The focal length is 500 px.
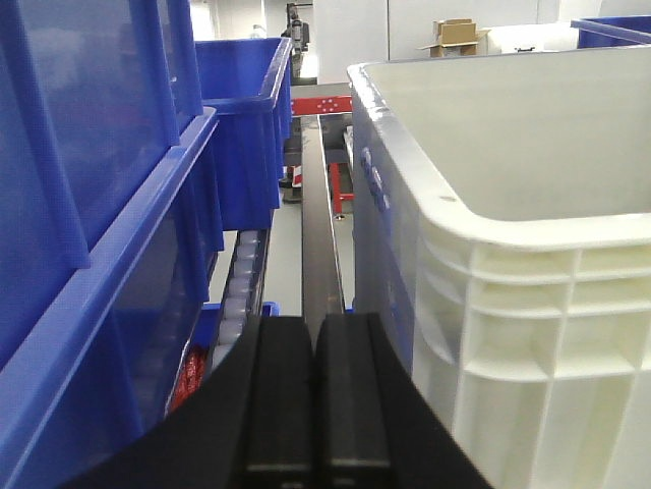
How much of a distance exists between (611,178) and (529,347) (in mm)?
359

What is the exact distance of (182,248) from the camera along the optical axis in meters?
0.433

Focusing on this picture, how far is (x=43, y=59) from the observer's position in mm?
214

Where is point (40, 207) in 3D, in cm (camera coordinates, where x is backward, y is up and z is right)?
(-20.7, 0.6, -11.2)

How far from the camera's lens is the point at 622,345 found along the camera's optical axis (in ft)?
0.528

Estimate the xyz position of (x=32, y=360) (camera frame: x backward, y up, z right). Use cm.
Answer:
(-18.3, -5.0, -10.2)

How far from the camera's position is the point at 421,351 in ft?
0.626

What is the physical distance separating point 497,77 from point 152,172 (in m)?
0.271

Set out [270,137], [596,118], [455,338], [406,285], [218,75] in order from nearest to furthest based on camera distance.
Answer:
[455,338] → [406,285] → [596,118] → [270,137] → [218,75]

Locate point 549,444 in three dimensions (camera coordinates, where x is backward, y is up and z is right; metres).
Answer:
(-0.183, -0.080, 0.085)

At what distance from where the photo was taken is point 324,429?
0.078 metres

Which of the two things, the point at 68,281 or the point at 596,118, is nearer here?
the point at 68,281

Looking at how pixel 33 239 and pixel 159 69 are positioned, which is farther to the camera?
pixel 159 69

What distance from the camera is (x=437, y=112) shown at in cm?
40.2

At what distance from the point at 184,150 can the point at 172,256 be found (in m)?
0.085

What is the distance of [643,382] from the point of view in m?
0.167

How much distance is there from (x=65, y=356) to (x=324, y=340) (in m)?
0.135

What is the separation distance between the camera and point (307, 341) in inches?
4.17

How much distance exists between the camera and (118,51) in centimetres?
29.3

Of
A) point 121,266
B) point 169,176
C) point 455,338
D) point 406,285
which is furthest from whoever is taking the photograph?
point 169,176

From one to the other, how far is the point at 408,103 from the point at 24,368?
0.316 meters

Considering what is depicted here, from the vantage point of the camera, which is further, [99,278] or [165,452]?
[99,278]

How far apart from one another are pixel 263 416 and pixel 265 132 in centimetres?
48.8
